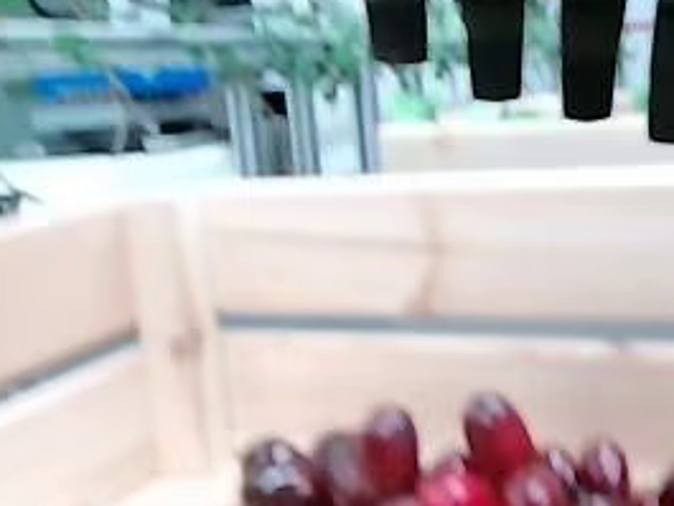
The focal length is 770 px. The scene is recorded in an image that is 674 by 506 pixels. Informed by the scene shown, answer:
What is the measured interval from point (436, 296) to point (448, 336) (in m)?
0.02

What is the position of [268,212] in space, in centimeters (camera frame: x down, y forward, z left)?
(-2.0, 36.0, 2.9)

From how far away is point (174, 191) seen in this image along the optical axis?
0.39 m

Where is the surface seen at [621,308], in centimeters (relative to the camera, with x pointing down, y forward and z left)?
(2.2, 28.3, -10.8)

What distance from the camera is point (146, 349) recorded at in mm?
395

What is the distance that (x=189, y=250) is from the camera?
38.4 cm

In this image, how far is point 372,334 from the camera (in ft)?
1.14

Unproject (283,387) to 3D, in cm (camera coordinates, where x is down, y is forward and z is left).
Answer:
(5.9, 37.5, 2.2)

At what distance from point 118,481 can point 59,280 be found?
0.09 m

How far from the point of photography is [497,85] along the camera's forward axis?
0.14 m

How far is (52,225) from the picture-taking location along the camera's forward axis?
14.58 inches

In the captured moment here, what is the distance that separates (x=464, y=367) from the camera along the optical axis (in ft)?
1.07

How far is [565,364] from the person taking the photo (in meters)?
0.30

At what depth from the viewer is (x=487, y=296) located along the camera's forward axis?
31.3 cm
